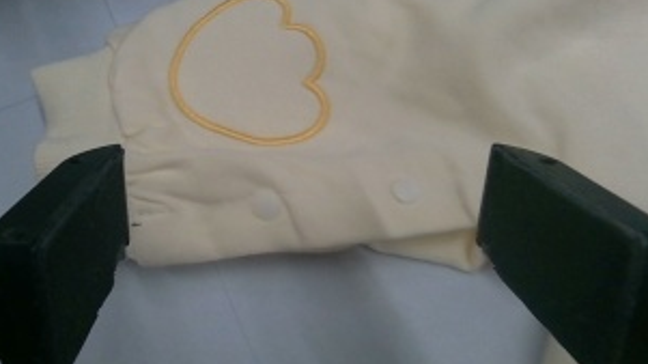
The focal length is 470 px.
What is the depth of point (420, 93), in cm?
16.8
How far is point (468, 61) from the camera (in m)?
0.16
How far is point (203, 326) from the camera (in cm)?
14.9
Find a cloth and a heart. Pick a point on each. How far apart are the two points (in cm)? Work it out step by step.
Cloth: pixel (306, 98), depth ≈ 16.9 cm
Heart: pixel (235, 134), depth ≈ 16.2 cm
Difference in the image plane ≈ 2.9 cm
Depth difference = 16.9 − 16.2 = 0.7 cm
Distance = √(difference in the image plane² + depth difference²) = √(2.9² + 0.7²) = 3.0 cm
